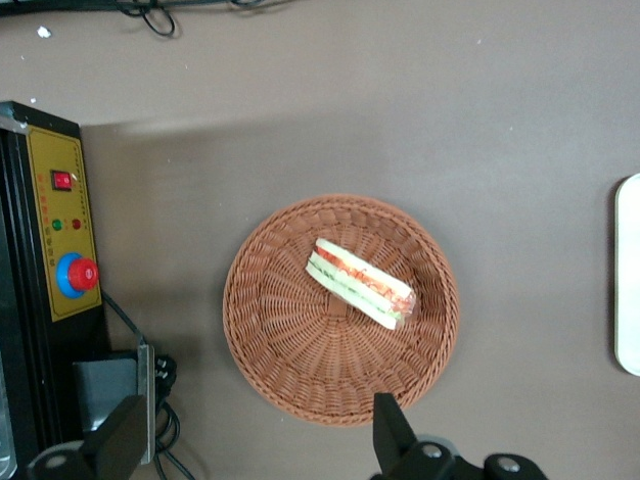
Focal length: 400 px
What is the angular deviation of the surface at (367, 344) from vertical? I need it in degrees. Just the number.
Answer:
87
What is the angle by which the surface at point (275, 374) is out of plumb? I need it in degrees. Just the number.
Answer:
34
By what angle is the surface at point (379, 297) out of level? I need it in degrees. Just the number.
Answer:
41
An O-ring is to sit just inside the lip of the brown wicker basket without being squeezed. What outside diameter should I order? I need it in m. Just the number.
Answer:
0.271
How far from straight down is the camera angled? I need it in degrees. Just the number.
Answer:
5
